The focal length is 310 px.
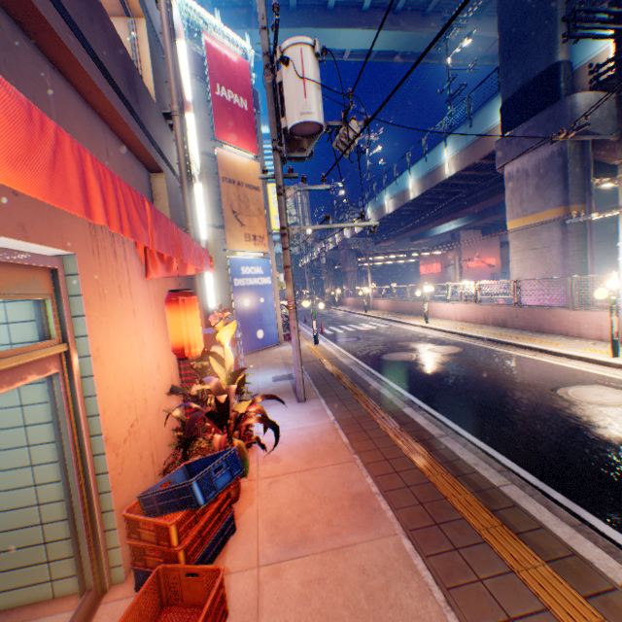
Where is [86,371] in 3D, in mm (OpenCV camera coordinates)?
(-2142, 578, 2961)

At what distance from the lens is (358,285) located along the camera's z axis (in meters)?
45.6

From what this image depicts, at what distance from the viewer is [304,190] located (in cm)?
738

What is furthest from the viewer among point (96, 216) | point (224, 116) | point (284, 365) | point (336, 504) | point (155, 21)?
point (224, 116)

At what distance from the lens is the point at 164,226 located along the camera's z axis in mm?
2385

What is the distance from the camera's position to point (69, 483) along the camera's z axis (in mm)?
2918

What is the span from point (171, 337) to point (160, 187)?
149 inches

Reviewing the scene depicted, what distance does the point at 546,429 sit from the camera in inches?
223

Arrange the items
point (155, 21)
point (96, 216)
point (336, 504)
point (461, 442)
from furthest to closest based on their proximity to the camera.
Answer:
1. point (155, 21)
2. point (461, 442)
3. point (336, 504)
4. point (96, 216)

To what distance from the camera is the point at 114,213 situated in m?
1.51

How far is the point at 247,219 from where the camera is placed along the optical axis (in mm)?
14445

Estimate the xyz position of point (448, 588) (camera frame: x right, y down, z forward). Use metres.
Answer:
(1.21, 2.45, 2.74)

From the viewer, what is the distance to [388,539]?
3.32 metres

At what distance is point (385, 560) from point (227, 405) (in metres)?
2.40

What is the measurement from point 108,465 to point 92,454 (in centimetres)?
18

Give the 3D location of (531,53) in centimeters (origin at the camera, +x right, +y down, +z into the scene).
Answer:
(960, -1121, 1356)

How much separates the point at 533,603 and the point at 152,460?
4.25 meters

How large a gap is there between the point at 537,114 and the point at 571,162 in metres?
2.71

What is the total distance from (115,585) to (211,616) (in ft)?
4.56

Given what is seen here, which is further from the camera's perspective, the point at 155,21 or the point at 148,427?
the point at 155,21

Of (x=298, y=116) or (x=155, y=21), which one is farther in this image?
(x=155, y=21)

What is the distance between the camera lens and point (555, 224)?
13.3 metres

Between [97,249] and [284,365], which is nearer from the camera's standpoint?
[97,249]
